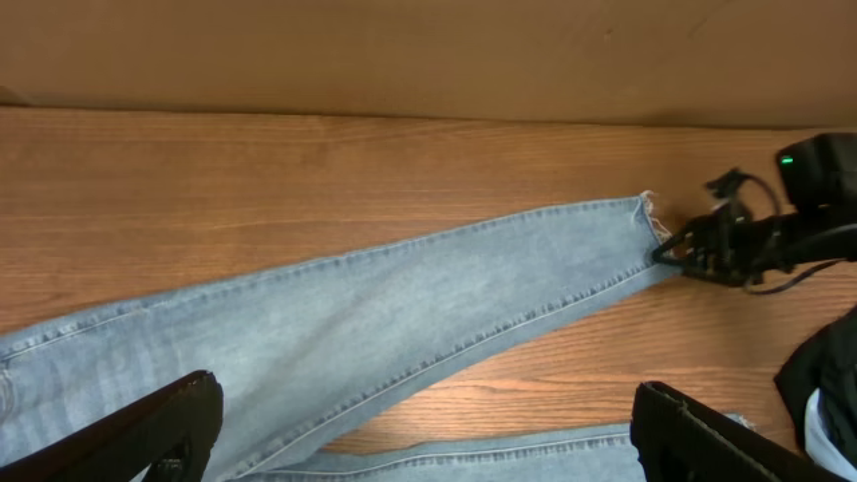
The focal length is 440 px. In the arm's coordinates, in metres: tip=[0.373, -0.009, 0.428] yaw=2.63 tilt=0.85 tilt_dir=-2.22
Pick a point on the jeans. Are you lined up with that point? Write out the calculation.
Jeans: pixel (323, 335)
Where the gripper would land, going straight down: (368, 410)
Gap right in the picture ≈ -0.059 m
Gap up in the picture ≈ 0.084 m
Picture right, in the arm's axes = (cos(yaw), sin(yaw)) = (cos(2.63), sin(2.63)) = (-0.872, 0.490)
Picture up, in the arm's axes = (-sin(yaw), cos(yaw)) = (-0.490, -0.872)
Move = gap right · picture right + gap up · picture up = -0.059 · (-0.872, 0.490) + 0.084 · (-0.490, -0.872) = (0.010, -0.102) m
Goal = tip + move = (0.373, -0.009) + (0.010, -0.102) = (0.383, -0.111) m
Length of the move = √(0.010² + (-0.102)²) = 0.102 m
Lined up (within 0.02 m)? 0.102 ≥ 0.02, so no
